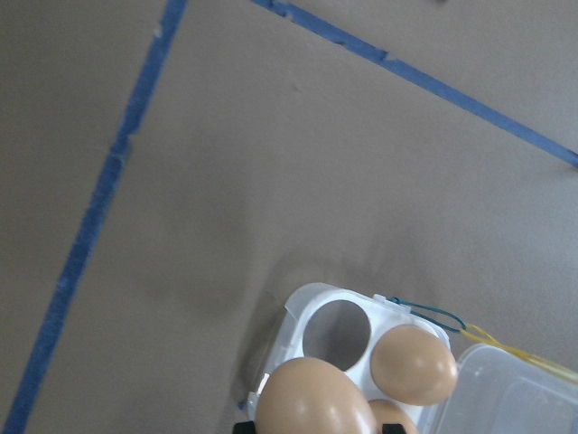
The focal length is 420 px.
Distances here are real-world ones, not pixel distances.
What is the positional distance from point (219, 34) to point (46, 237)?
0.472 ft

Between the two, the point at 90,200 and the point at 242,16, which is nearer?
the point at 90,200

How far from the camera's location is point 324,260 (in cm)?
26.5

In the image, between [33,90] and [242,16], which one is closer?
[33,90]

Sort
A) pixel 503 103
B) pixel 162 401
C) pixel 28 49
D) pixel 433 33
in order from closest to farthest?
1. pixel 28 49
2. pixel 162 401
3. pixel 433 33
4. pixel 503 103

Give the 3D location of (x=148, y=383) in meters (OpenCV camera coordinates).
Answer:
(-0.078, 0.091, 0.232)

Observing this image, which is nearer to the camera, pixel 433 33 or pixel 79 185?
pixel 79 185

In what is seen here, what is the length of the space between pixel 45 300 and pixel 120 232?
5.0 cm

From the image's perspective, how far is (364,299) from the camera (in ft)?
0.790

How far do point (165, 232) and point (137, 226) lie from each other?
0.59 inches

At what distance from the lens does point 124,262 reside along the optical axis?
0.226m

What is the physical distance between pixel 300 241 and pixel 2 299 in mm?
160

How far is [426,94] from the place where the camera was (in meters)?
0.286

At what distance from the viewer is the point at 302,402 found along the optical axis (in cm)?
15.3

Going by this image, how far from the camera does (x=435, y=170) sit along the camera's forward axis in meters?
0.291

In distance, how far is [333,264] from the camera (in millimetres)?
267

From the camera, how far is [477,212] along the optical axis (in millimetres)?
304

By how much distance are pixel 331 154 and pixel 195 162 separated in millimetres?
85

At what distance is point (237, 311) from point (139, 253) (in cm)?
6.5

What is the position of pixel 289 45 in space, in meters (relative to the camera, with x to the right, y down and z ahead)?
(0.000, -0.105, 0.253)

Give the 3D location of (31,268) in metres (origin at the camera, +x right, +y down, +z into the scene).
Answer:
(-0.130, 0.025, 0.211)

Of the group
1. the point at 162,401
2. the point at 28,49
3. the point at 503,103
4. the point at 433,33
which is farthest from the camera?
the point at 503,103

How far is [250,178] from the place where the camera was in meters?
0.248
